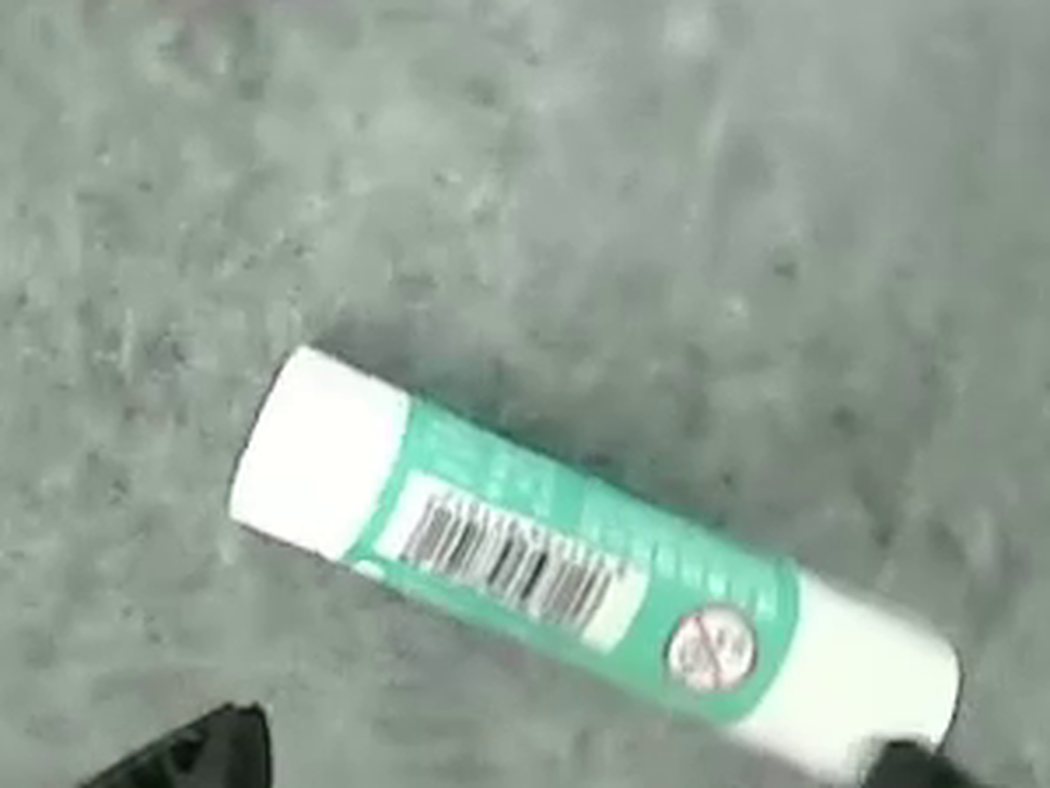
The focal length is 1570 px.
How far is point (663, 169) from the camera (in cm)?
17.5
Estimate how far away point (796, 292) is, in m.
0.18
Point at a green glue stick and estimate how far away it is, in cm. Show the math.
Location: (358, 471)
Edge pixels: (257, 427), (944, 734)
Span in the image = √((944 − 257)² + (734 − 427)²) = 752 px
Actual span ≈ 8.3 cm
Depth = focal length × actual span / span in the image = 1570 × 8.3 / 752 = 17.3 cm
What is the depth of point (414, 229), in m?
0.17
